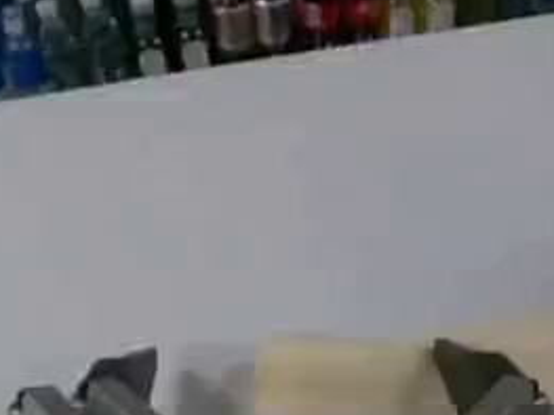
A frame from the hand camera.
Query: Which one is more distant from the lens: the spot at (55, 321) or the spot at (432, 38)?
Result: The spot at (432, 38)
Query: Which has more distance from the camera: the spot at (287, 255) or the spot at (249, 38)?
Result: The spot at (249, 38)
Query: Out of the spot at (236, 218) and the spot at (251, 45), which is closer in?
Result: The spot at (236, 218)
